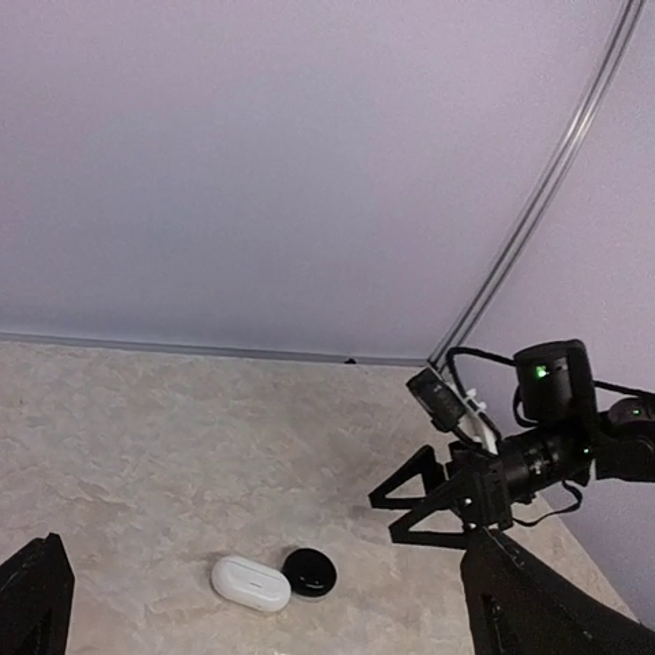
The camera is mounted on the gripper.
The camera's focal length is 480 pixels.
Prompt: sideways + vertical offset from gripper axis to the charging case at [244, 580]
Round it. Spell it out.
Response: One centimetre left, then twenty-four centimetres down

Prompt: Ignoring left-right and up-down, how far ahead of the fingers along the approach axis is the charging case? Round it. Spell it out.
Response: Sixteen centimetres

